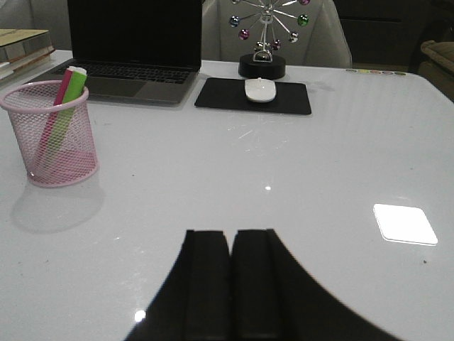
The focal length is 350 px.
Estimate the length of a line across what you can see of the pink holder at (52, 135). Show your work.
True size: about 13.0 cm
Edges: (40, 82), (77, 183)
Size in the image = sqrt((77 - 40)^2 + (183 - 82)^2) = 108 px
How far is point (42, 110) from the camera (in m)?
0.357
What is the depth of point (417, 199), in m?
0.410
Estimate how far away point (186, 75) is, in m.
0.739
